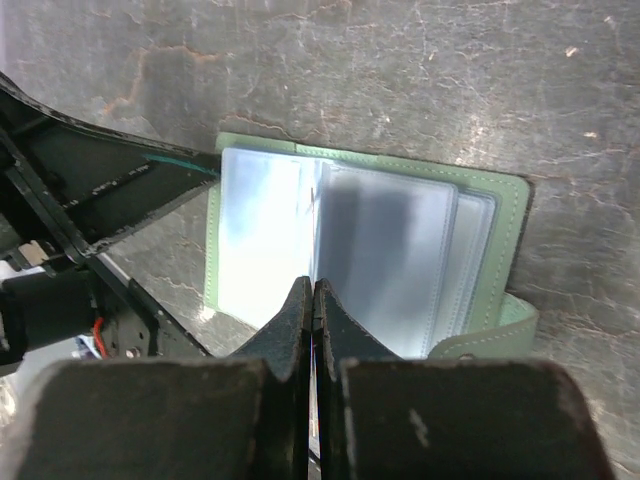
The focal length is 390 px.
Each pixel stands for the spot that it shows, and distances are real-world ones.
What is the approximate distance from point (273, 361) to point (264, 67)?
0.532ft

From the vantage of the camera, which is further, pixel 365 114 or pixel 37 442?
pixel 365 114

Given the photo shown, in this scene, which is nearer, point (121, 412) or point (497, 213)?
point (121, 412)

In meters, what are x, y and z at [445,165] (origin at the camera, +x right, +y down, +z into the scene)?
(0.048, -0.029, 0.147)

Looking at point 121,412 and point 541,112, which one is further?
point 541,112

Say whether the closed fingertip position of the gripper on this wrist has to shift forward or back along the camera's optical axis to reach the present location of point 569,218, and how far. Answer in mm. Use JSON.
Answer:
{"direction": "back", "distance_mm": 24}

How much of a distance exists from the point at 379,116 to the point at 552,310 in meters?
0.097

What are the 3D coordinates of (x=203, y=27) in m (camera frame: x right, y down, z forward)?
(-0.064, -0.119, 0.216)

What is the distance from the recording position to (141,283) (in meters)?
0.312

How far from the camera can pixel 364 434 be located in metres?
0.031

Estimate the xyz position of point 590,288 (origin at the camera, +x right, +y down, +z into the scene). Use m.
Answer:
(0.088, 0.015, 0.125)

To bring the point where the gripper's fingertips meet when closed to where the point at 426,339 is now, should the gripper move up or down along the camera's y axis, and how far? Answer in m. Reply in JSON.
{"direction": "down", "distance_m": 0.023}

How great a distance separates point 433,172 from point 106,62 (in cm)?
26.5

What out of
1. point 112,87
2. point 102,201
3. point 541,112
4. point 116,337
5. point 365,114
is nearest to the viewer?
point 541,112

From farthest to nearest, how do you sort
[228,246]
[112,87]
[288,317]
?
1. [112,87]
2. [228,246]
3. [288,317]

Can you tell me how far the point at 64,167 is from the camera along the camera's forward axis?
0.180 metres

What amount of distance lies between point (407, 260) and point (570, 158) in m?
0.067

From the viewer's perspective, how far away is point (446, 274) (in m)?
0.152

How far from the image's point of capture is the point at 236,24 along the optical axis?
0.201 meters

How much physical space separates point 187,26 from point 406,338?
0.209 m

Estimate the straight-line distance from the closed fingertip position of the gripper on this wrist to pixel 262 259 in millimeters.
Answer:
65

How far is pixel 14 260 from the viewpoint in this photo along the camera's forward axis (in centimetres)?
15.4

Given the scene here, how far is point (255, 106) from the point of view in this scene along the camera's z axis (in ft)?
0.664

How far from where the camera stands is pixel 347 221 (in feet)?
0.574

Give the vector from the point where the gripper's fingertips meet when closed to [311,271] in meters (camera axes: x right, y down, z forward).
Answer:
(-0.001, -0.003, 0.042)

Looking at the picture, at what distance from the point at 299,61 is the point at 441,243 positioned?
105mm

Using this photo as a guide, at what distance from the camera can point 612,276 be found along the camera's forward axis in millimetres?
121
